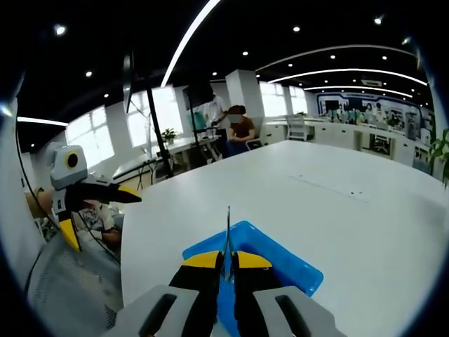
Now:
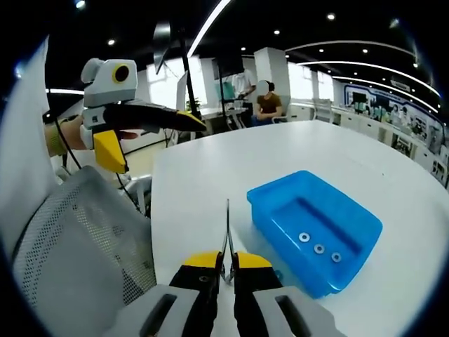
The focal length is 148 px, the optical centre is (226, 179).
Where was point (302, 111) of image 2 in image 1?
[275, 129]
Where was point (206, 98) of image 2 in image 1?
[182, 127]
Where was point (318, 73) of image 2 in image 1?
[290, 88]
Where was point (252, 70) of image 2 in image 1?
[224, 95]
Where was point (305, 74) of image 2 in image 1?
[277, 91]
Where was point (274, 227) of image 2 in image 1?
hidden
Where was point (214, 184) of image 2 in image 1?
[170, 232]
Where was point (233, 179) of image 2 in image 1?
[187, 226]
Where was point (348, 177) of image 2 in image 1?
[307, 208]
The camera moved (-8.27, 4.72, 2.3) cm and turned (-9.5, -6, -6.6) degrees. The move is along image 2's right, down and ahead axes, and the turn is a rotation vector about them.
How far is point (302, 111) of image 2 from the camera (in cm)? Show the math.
In image 1: (275, 129)
Lens distortion: too large to triangulate
Estimated depth ≈ 273.2 cm
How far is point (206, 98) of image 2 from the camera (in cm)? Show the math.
In image 1: (182, 127)
Lens distortion: too large to triangulate
Estimated depth ≈ 391.2 cm
